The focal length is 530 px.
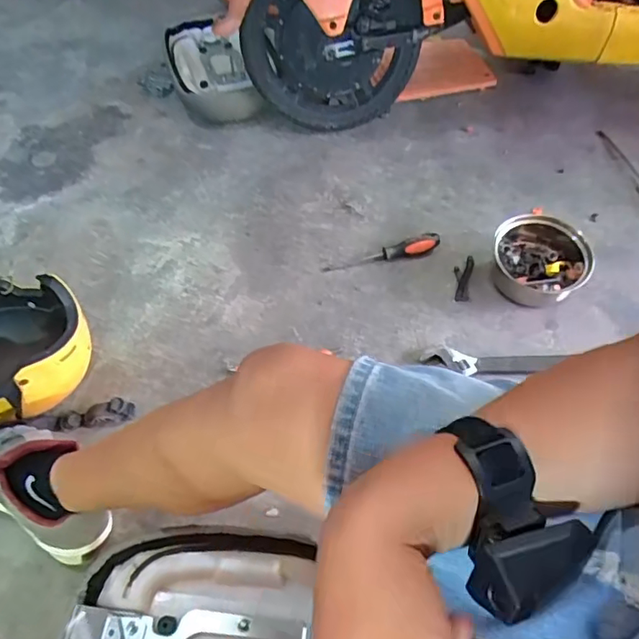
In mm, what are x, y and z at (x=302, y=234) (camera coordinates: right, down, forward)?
(-34, -170, 1054)

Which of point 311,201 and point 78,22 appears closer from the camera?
point 311,201

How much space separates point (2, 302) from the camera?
0.778 meters

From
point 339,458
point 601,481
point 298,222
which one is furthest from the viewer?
point 298,222

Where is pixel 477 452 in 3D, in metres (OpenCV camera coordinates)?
(0.084, 0.070, 0.280)

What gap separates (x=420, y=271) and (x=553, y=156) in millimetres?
509

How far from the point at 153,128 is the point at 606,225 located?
40.58 inches

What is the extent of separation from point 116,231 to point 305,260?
0.397 metres

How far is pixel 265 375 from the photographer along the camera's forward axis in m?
0.410

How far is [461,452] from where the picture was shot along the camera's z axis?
0.927ft

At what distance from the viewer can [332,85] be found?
116.6cm

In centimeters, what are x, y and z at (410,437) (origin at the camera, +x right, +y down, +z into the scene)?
(6.4, 8.3, 37.4)

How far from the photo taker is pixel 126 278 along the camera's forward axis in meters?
0.997

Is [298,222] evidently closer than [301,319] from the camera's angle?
No

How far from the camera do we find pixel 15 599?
67.8cm

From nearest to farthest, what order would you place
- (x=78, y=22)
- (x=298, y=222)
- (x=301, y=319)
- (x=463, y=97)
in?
(x=301, y=319) → (x=298, y=222) → (x=463, y=97) → (x=78, y=22)

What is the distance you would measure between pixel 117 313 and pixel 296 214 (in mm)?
403

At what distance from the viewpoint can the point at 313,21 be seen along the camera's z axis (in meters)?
0.968

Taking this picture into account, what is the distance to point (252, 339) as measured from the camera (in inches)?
36.11

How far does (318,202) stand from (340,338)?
352 millimetres

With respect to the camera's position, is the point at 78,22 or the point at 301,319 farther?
the point at 78,22

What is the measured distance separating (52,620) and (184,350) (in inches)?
16.54

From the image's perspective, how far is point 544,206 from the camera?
113.5 centimetres
